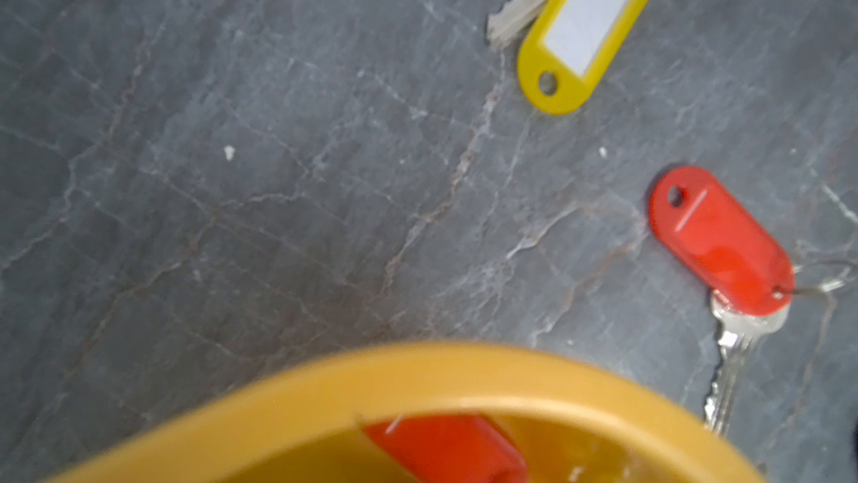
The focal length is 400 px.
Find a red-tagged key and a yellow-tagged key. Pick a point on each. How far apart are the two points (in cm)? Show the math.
Red-tagged key: at (699, 221), depth ≈ 11.0 cm
Yellow-tagged key: at (570, 46), depth ≈ 10.3 cm
Difference in the image plane ≈ 5.7 cm
Depth difference = 11.0 - 10.3 = 0.7 cm
Distance = √(difference in the image plane² + depth difference²) = √(5.7² + 0.7²) = 5.7 cm
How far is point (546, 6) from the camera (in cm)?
10.2
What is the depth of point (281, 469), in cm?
9.6
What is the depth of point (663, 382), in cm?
11.4
